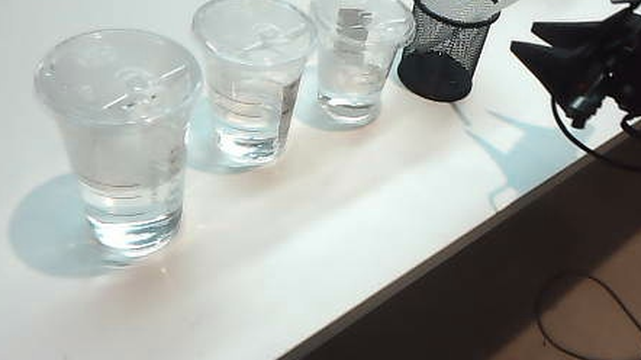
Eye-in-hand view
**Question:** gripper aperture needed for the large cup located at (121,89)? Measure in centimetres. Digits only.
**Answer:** 7.9

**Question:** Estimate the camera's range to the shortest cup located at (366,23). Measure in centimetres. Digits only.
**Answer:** 57.6

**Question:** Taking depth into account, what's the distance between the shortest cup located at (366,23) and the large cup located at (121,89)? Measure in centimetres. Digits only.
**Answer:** 23.5

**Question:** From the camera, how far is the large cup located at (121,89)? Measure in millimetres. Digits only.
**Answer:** 405

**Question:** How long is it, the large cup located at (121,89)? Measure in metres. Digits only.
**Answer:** 0.152

